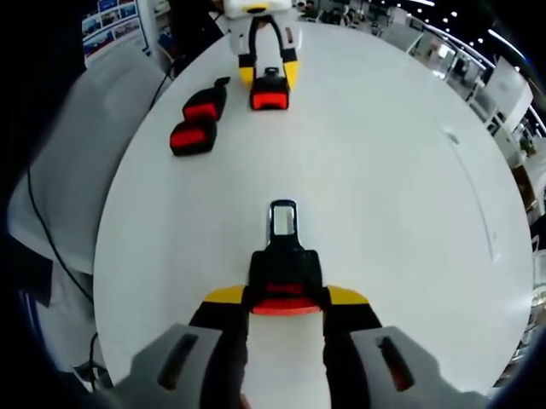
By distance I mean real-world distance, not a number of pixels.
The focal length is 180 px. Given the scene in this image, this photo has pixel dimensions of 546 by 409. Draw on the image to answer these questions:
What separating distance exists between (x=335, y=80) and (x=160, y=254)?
0.379m

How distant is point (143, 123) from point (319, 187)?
1.040ft

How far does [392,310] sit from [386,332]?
0.295 feet

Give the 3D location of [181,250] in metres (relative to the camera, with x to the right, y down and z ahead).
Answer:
(-0.086, 0.036, 0.140)

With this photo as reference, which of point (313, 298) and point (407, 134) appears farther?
point (407, 134)

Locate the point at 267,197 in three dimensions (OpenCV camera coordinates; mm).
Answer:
(-10, -11, 160)

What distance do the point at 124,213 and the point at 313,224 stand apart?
0.211 metres

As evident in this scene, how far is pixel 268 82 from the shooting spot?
201 millimetres

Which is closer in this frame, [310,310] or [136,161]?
[310,310]

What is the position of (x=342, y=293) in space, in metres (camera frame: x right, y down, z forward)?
(0.036, 0.048, 0.091)

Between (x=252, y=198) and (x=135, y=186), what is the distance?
15.7 cm

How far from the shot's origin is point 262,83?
19.9cm

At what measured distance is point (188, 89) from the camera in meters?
0.266

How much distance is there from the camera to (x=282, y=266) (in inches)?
4.74

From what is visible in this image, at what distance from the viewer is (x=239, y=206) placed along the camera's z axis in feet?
0.515

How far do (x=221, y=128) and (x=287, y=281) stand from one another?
0.192 metres

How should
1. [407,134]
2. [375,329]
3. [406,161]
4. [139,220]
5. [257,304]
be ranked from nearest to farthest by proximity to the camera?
1. [375,329]
2. [257,304]
3. [139,220]
4. [406,161]
5. [407,134]

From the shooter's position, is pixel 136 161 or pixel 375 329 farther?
pixel 136 161

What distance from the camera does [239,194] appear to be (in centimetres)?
16.2

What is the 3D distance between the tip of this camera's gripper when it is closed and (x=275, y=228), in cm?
5.0

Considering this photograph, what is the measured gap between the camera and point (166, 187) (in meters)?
0.168

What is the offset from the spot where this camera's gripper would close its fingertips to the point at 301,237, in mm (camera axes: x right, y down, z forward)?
(14, -39, 19)

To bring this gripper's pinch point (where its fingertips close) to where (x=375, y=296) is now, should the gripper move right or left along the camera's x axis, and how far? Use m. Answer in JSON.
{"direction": "right", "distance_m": 0.076}

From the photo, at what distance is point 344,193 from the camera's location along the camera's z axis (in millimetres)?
161

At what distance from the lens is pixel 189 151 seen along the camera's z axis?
0.174 meters

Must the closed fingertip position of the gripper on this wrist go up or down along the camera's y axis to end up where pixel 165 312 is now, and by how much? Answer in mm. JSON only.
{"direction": "down", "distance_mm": 28}

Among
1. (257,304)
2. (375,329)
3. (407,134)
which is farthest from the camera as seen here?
(407,134)
